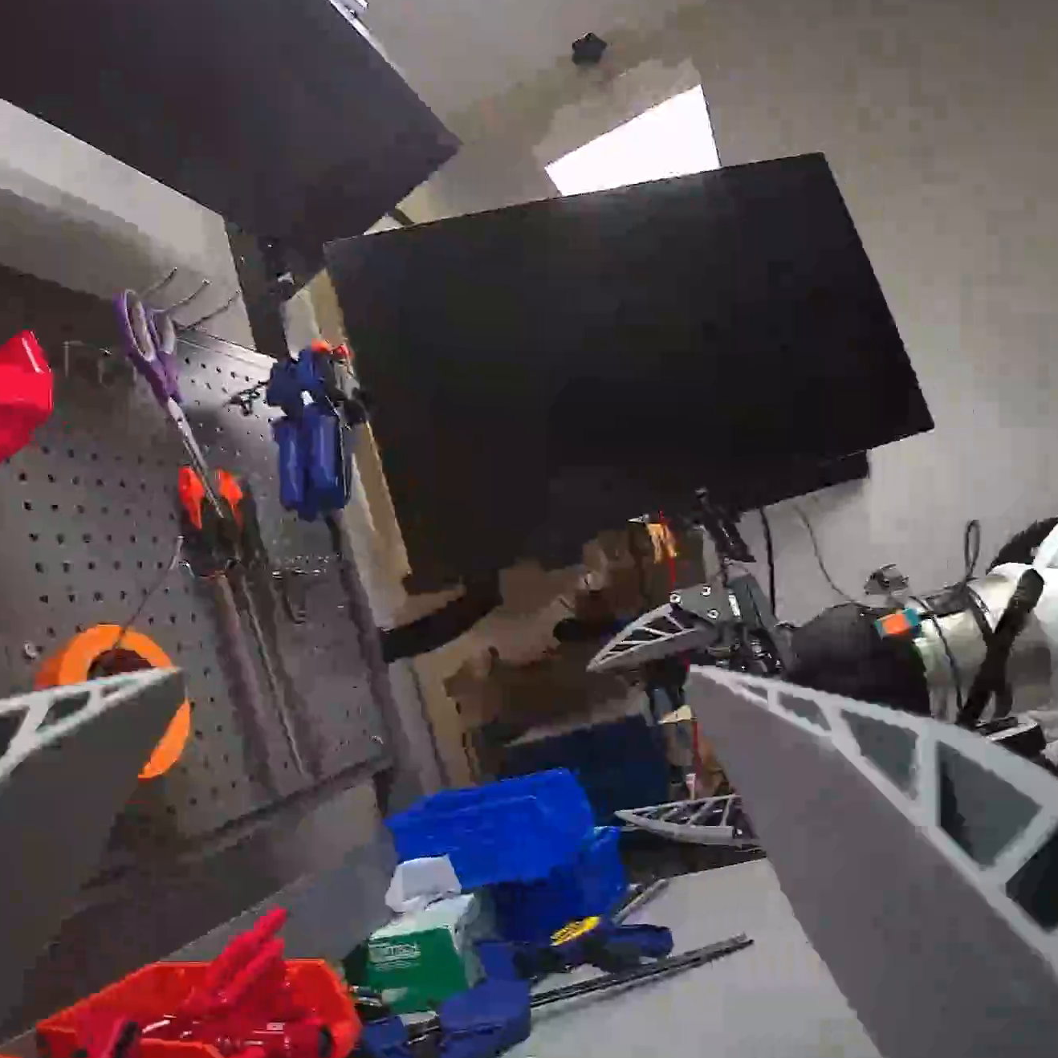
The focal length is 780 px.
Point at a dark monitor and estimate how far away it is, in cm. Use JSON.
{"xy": [572, 364], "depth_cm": 79.4}
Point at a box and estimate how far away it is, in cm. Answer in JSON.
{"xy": [415, 961], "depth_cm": 67.4}
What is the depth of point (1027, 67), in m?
2.124
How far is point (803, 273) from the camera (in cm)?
84.3
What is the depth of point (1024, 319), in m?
2.107
